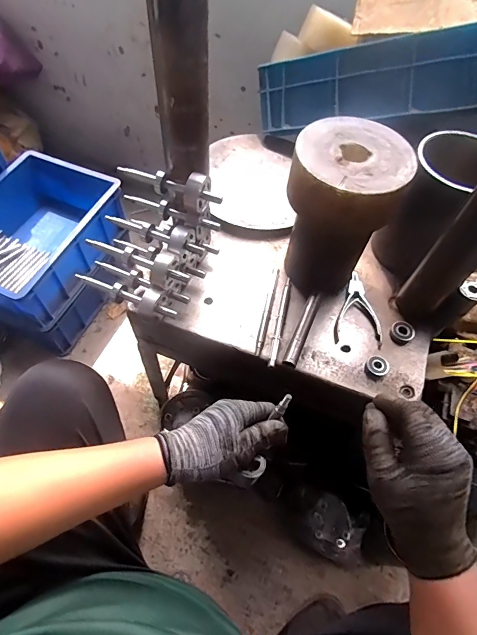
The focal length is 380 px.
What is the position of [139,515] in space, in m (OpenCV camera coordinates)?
(-0.217, 0.435, 0.822)

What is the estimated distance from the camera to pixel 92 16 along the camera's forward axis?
3.306ft

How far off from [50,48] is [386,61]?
38.31 inches

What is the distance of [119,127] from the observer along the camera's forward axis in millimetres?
1286

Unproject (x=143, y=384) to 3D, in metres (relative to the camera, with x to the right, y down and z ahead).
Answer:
(-0.249, 0.176, 0.987)

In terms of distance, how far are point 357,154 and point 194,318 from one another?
0.318 metres

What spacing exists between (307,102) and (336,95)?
0.053 m

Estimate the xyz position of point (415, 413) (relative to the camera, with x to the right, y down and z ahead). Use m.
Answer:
(0.159, 0.087, 0.345)

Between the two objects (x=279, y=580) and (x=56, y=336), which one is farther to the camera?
(x=56, y=336)

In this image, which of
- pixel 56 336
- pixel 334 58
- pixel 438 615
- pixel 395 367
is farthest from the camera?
pixel 56 336

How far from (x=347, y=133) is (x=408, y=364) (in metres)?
0.335

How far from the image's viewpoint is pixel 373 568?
799 millimetres

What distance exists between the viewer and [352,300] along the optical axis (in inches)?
24.40

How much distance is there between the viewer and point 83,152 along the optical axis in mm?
1371

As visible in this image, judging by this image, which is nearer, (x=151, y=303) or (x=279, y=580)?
(x=151, y=303)

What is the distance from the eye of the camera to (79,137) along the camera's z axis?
133.9 cm

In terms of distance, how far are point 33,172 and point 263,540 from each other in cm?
108.4

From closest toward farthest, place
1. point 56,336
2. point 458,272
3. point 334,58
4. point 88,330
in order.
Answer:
point 458,272, point 334,58, point 56,336, point 88,330

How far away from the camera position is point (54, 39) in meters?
1.085

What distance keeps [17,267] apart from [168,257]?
632mm

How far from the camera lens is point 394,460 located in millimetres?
346

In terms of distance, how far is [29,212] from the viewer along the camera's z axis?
1053 millimetres

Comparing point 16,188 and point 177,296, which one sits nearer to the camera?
point 177,296
